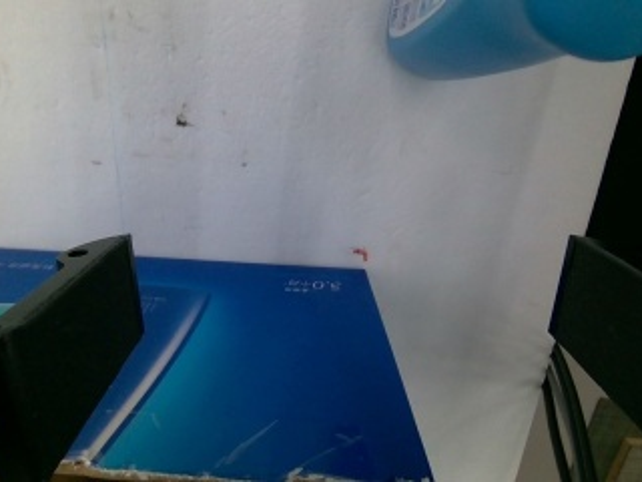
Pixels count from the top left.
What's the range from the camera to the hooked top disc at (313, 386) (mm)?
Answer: Hooked top disc not visible
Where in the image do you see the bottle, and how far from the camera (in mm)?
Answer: (524, 35), 108 millimetres
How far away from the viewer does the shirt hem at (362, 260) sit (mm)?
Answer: Not in the image
